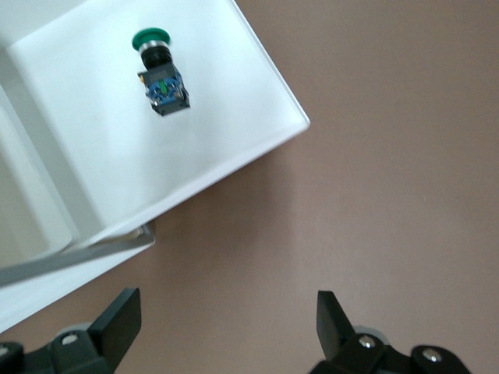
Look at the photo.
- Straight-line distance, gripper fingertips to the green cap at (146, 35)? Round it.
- around 26 cm
